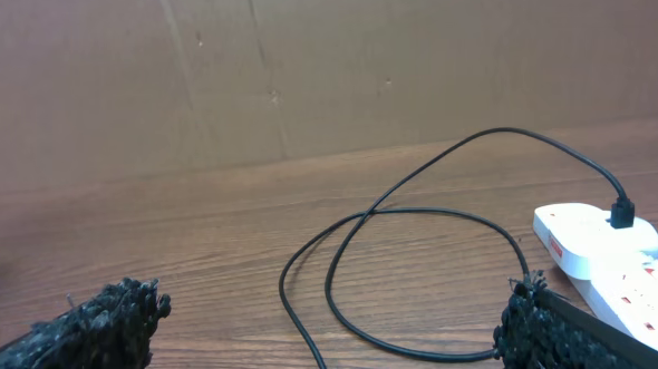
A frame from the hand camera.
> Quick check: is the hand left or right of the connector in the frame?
left
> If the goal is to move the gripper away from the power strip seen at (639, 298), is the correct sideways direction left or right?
left
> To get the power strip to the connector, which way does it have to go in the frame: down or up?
up
